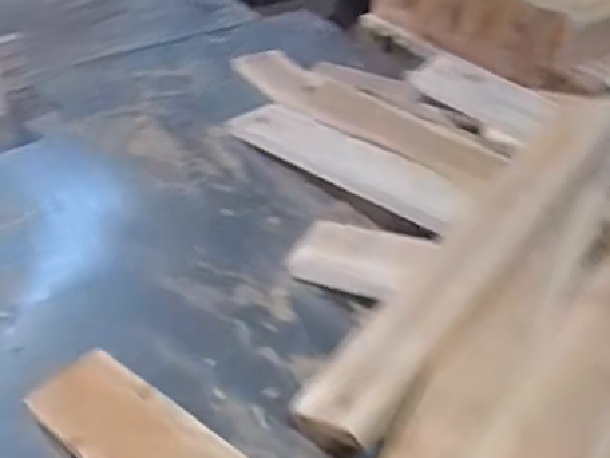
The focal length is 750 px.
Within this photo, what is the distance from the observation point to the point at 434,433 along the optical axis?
0.541 meters

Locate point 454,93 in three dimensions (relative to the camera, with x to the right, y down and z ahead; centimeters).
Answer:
(21.9, -19.9, 110.2)

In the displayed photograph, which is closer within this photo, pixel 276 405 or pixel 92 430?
pixel 92 430

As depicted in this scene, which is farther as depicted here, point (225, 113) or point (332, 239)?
point (225, 113)

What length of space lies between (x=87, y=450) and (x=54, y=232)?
322 millimetres

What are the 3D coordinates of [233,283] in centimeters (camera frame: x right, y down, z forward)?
(-7.6, 5.7, 78.9)

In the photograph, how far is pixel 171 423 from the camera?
594mm

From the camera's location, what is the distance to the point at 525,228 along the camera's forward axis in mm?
709

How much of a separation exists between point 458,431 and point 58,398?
325 mm

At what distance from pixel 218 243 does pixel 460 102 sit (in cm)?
46.7

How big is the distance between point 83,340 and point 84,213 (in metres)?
0.210

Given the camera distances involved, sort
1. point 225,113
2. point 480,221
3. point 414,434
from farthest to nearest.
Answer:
point 225,113 > point 480,221 > point 414,434

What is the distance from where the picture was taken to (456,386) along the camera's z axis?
57.1 cm

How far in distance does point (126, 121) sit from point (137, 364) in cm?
47.2

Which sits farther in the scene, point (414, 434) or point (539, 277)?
point (539, 277)

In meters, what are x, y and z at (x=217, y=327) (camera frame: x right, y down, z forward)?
(-0.087, 0.097, 0.737)

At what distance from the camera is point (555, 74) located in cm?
121.9

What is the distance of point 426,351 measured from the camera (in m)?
0.625

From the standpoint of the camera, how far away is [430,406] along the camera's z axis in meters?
0.566

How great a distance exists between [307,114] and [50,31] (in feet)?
1.800

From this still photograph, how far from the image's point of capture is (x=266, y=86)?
3.690ft

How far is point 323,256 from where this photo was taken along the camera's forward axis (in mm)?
807

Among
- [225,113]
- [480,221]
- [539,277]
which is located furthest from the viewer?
[225,113]
